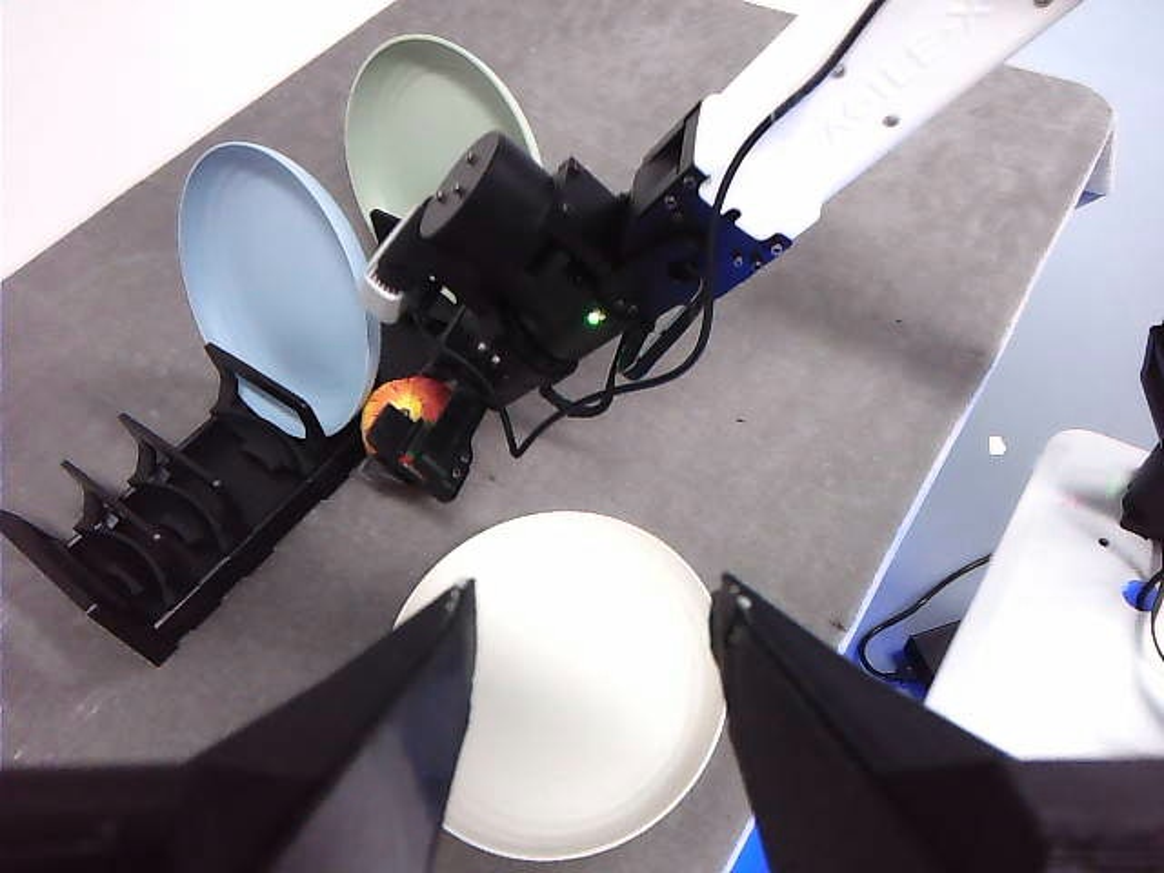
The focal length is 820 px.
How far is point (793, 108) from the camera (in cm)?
33.4
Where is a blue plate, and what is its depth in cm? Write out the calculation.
Location: (268, 250)
Endpoints: (182, 200), (379, 350)
Apparent size = √((379 − 182)² + (350 − 200)²) = 248 px
Physical size ≈ 16.9 cm
Depth = focal length × physical size / apparent size = 820 × 16.9 / 248 = 55.9 cm
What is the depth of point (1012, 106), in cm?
78.4
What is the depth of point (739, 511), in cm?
55.4
